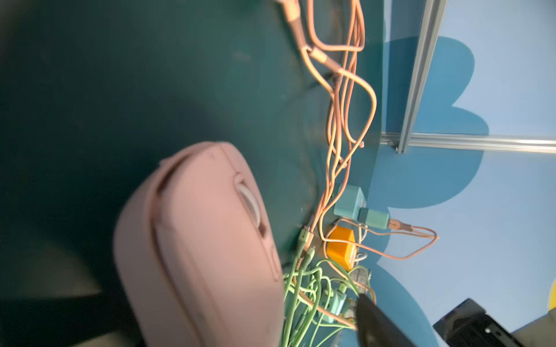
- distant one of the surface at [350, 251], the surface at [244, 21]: surface at [350, 251]
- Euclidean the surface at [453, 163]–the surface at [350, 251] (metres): 0.607
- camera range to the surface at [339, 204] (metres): 0.306
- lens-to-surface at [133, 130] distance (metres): 0.063
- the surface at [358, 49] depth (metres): 0.208
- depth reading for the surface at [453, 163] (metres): 0.660
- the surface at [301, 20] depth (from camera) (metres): 0.129
